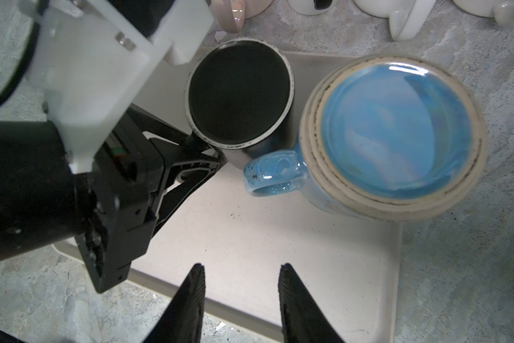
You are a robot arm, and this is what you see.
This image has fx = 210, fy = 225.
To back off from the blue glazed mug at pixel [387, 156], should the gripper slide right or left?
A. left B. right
A
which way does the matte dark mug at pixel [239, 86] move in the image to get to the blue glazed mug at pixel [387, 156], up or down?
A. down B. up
A
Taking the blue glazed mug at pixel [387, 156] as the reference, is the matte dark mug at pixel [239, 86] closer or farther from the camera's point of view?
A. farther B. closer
A
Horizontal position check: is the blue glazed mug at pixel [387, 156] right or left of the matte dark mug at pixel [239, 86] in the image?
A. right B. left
A
